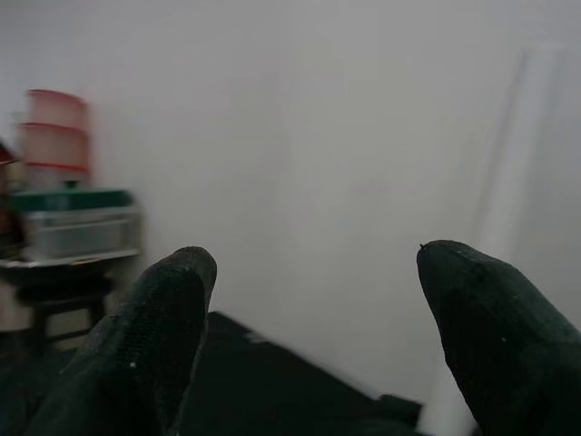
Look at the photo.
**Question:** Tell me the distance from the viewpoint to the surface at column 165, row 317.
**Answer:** Depth: 0.068 metres.

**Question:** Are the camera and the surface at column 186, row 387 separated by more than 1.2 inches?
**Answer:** Yes.

